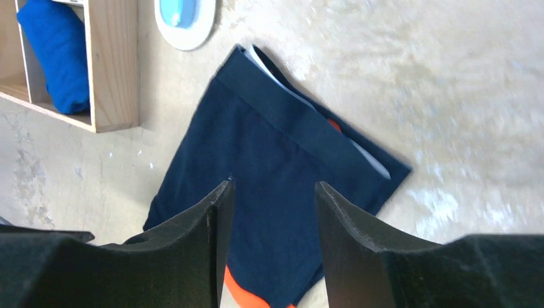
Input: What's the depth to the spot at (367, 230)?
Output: 8.3 centimetres
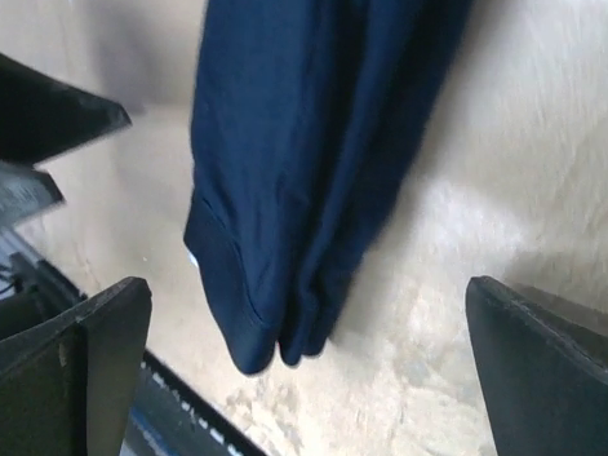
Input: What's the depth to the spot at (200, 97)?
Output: 21.0 centimetres
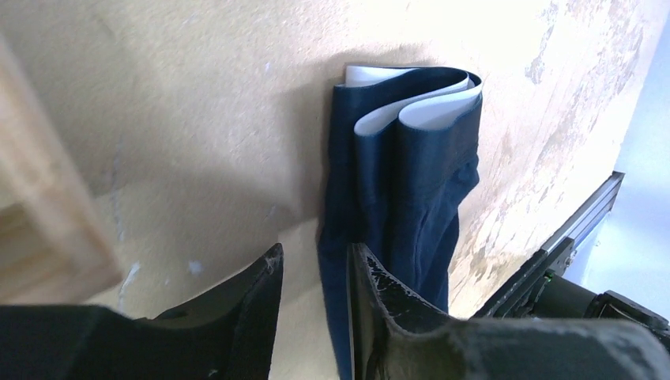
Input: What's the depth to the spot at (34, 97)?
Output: 8.6 centimetres
